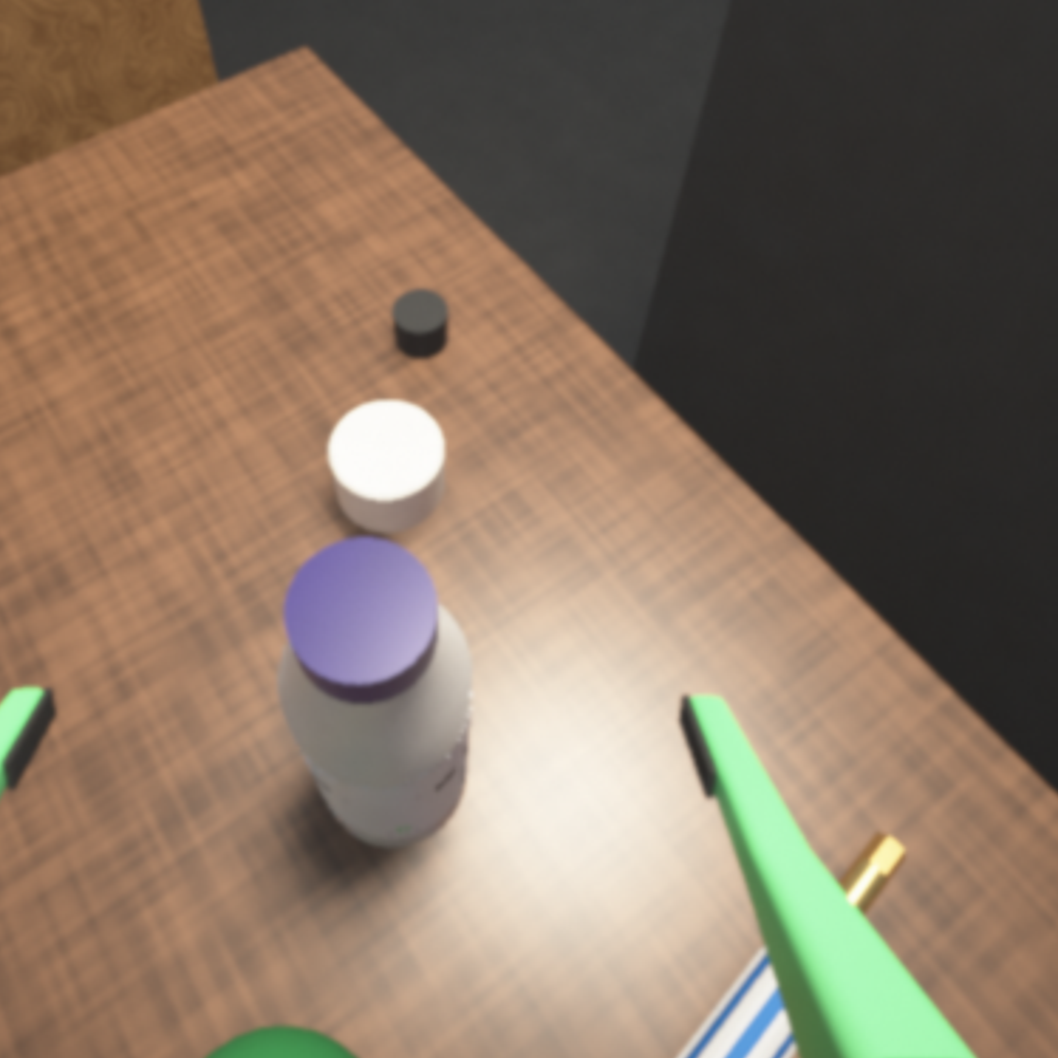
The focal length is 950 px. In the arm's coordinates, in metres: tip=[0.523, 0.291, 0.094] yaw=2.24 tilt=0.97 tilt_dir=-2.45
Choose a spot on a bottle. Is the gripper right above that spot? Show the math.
Bottle: at (377, 702)
Spot straight below the gripper: (407, 865)
Offset right in the image ≈ -0.001 m
Offset up in the image ≈ 0.013 m
Image right, in the arm's axes = (cos(yaw), sin(yaw)) = (cos(2.24), sin(2.24)) = (-0.620, 0.784)
Image up, in the arm's axes = (-sin(yaw), cos(yaw)) = (-0.784, -0.620)
Move = offset right × image right + offset up × image up = -0.001 × (-0.620, 0.784) + 0.013 × (-0.784, -0.620) = (-0.010, -0.009) m
Target = tip + move = (0.523, 0.291) + (-0.010, -0.009) = (0.513, 0.282) m
Distance to move = √((-0.010)² + (-0.009)²) = 0.013 m
Lined up (within 0.02 m)? 0.013 < 0.02, so yes
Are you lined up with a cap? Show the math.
Cap: at (420, 323)
Spot straight below the gripper: (407, 865)
Offset right in the image ≈ 0.001 m
Offset up in the image ≈ 0.188 m
Image right, in the arm's axes = (cos(yaw), sin(yaw)) = (cos(2.24), sin(2.24)) = (-0.620, 0.784)
Image up, in the arm's axes = (-sin(yaw), cos(yaw)) = (-0.784, -0.620)
Move = offset right × image right + offset up × image up = 0.001 × (-0.620, 0.784) + 0.188 × (-0.784, -0.620) = (-0.148, -0.116) m
Target = tip + move = (0.523, 0.291) + (-0.148, -0.116) = (0.375, 0.175) m
Distance to move = √((-0.148)² + (-0.116)²) = 0.188 m
Lined up (within 0.02 m)? 0.188 ≥ 0.02, so no
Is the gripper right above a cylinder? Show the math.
Cylinder: at (388, 465)
Spot straight below the gripper: (407, 865)
Offset right in the image ≈ -0.008 m
Offset up in the image ≈ 0.119 m
Image right, in the arm's axes = (cos(yaw), sin(yaw)) = (cos(2.24), sin(2.24)) = (-0.620, 0.784)
Image up, in the arm's axes = (-sin(yaw), cos(yaw)) = (-0.784, -0.620)
Move = offset right × image right + offset up × image up = -0.008 × (-0.620, 0.784) + 0.119 × (-0.784, -0.620) = (-0.088, -0.080) m
Target = tip + move = (0.523, 0.291) + (-0.088, -0.080) = (0.435, 0.211) m
Distance to move = √((-0.088)² + (-0.080)²) = 0.119 m
Lined up (within 0.02 m)? 0.119 ≥ 0.02, so no
